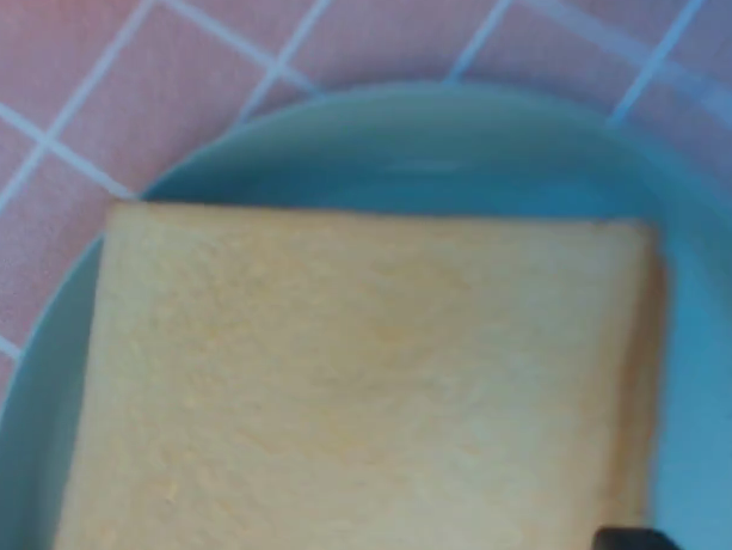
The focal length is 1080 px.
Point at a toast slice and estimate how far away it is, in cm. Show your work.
Location: (362, 453)
Opposite edges: (69, 479), (645, 502)
Apparent size = √((645 − 69)² + (502 − 479)²) = 576 px
Physical size ≈ 12.0 cm
Distance from the camera = focal length × physical size ÷ apparent size = 1080 × 12.0 ÷ 576 = 22.5 cm
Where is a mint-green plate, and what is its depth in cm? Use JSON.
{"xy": [414, 148], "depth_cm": 28.0}
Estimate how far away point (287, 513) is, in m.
0.220
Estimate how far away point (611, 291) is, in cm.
22.5
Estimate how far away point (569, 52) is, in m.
0.293
